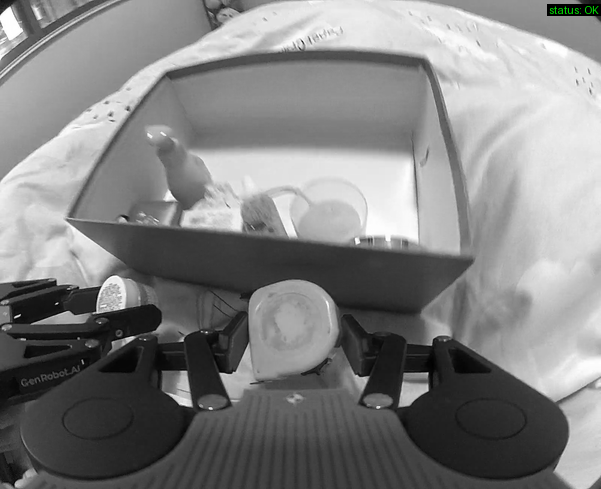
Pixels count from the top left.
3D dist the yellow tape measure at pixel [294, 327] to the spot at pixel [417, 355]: 0.06 m.
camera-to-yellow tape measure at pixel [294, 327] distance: 0.13 m.
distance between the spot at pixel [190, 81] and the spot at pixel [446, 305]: 0.36 m.
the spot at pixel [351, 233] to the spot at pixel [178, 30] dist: 2.03 m.
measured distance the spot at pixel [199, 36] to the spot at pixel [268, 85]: 1.99 m.
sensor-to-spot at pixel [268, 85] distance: 0.28 m.
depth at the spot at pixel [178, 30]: 1.33 m.
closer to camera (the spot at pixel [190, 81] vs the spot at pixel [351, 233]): The spot at pixel [351, 233].
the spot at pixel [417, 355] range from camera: 0.08 m.
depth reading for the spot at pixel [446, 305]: 0.20 m.
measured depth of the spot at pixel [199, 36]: 1.52 m.
